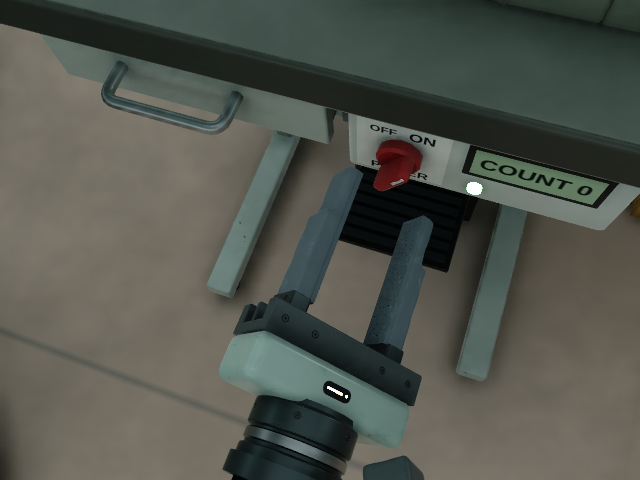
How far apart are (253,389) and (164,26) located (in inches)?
9.24

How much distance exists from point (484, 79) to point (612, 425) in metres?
0.867

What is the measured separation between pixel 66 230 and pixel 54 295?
0.463ft

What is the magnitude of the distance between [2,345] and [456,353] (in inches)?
34.09

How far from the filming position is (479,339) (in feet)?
3.279

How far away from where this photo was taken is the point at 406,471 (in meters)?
0.263

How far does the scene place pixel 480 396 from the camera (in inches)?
40.00

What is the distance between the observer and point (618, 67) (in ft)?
1.096

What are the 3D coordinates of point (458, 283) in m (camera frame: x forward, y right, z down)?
(1.098, 0.265, 0.083)

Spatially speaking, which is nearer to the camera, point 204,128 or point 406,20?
point 406,20

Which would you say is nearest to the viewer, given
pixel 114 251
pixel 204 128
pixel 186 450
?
pixel 204 128

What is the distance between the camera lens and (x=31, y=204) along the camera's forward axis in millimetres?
1227

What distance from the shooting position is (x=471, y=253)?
1.119 metres

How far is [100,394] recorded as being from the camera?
1062 mm

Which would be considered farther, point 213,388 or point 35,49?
point 35,49

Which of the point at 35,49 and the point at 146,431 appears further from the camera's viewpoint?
the point at 35,49

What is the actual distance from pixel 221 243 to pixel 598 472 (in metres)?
0.792

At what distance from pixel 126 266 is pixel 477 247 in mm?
700

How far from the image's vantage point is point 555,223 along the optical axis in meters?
1.131

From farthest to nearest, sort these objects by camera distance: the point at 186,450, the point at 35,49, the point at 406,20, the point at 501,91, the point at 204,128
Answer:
the point at 35,49 → the point at 186,450 → the point at 204,128 → the point at 406,20 → the point at 501,91

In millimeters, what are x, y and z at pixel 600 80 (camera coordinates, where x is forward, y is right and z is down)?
(331, 162, -92)

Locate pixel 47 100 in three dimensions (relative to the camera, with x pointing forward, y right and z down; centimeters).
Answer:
(133.1, -63.2, -32.3)

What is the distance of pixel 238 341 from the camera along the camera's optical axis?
1.091 ft
